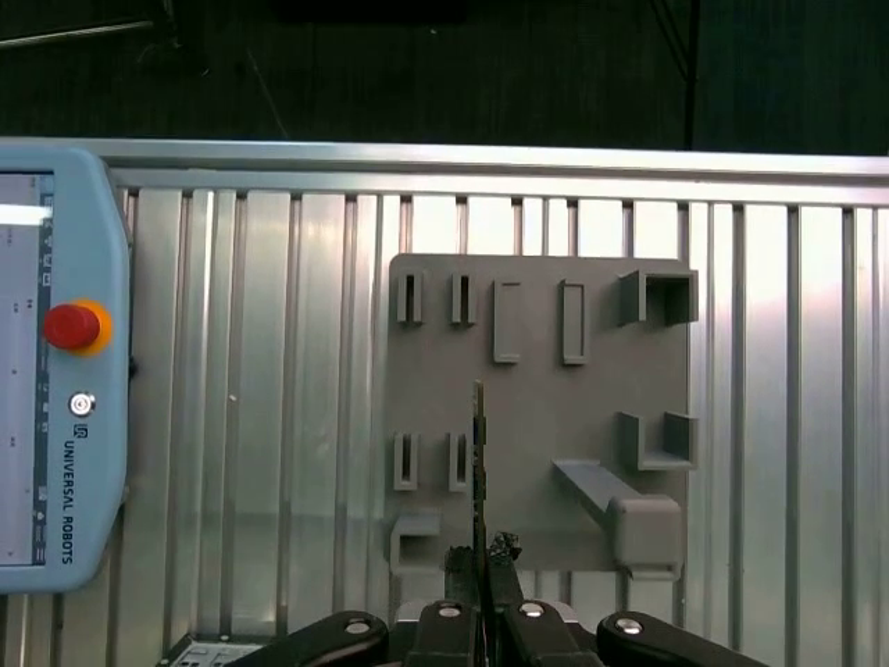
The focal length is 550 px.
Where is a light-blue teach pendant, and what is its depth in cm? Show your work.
Location: (56, 377)
Edges: (65, 146), (65, 591)
Apparent size = 591 - 146 = 445 px
True size ≈ 29.0 cm
Depth = focal length · true size / apparent size = 550 · 29.0 / 445 = 35.8 cm
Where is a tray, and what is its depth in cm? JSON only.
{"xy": [542, 403], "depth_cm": 37.8}
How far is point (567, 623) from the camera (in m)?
0.115
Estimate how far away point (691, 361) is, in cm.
38.6
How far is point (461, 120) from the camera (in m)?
1.187
